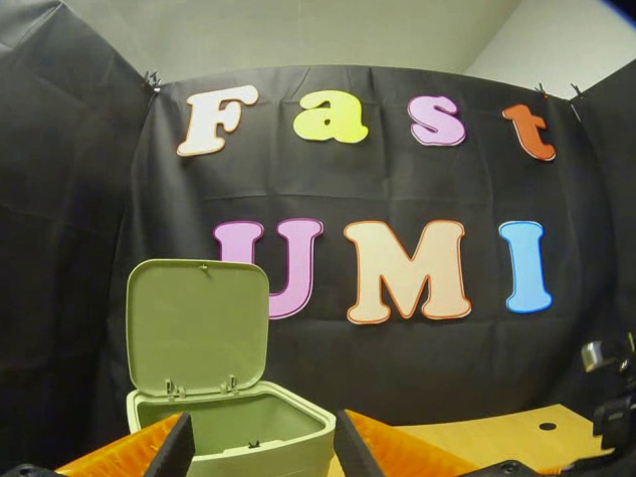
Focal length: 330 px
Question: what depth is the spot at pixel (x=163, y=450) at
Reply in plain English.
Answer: The camera is separated from the spot at pixel (x=163, y=450) by 85 millimetres.

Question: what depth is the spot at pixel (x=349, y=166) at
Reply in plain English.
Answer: The camera is separated from the spot at pixel (x=349, y=166) by 872 millimetres.

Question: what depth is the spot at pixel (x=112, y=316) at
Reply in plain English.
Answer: The camera is separated from the spot at pixel (x=112, y=316) by 746 millimetres.

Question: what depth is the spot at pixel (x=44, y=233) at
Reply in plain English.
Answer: The camera is separated from the spot at pixel (x=44, y=233) by 499 millimetres.

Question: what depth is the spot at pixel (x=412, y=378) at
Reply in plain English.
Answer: The camera is separated from the spot at pixel (x=412, y=378) by 719 millimetres.

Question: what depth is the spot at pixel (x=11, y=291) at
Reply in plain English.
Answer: The camera is separated from the spot at pixel (x=11, y=291) by 389 millimetres.

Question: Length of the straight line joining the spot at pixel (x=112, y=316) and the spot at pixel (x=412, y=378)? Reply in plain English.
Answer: The real-world distance between the spot at pixel (x=112, y=316) and the spot at pixel (x=412, y=378) is approximately 858 millimetres.

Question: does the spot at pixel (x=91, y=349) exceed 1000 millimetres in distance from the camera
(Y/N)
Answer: N

